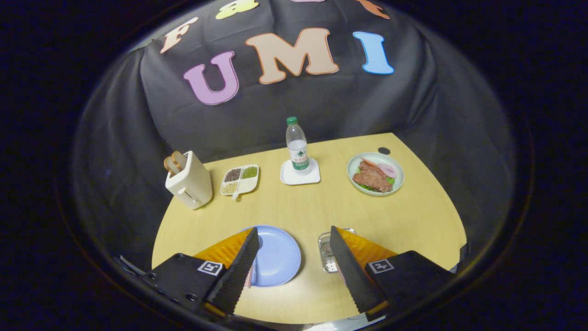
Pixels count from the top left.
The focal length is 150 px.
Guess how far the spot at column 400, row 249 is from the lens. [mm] Depth: 264 millimetres.
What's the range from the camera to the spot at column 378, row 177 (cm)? Approximately 40.7 centimetres.
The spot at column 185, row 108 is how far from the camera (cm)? Depth: 55.4 centimetres.
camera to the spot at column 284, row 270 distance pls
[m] 0.286 metres or so.
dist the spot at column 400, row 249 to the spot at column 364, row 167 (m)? About 0.322 metres.
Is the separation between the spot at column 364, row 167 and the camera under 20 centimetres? no
